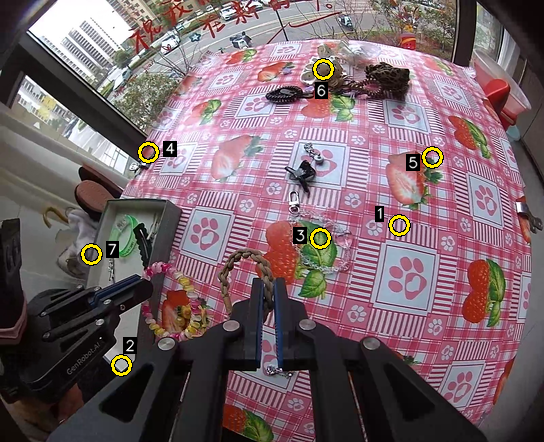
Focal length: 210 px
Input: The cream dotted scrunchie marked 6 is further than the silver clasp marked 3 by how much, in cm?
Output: Approx. 5 cm.
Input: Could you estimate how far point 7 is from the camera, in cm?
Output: Approx. 32 cm.
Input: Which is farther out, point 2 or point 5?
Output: Point 2.
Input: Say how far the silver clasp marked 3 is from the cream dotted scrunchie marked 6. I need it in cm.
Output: Approx. 30 cm.
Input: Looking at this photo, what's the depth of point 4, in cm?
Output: Approx. 40 cm.
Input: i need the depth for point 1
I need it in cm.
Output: Approx. 20 cm.
